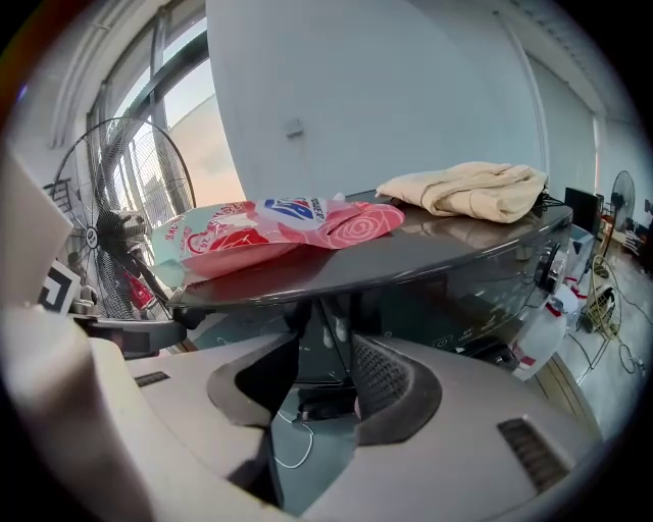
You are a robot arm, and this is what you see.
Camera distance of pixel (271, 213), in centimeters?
15.3
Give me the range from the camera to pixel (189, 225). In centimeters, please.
14.0
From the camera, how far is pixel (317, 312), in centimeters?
11.0
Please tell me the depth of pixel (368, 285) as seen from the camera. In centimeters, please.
10.1
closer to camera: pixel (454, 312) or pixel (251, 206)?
pixel (454, 312)
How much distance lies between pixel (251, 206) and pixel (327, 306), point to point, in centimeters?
17.8
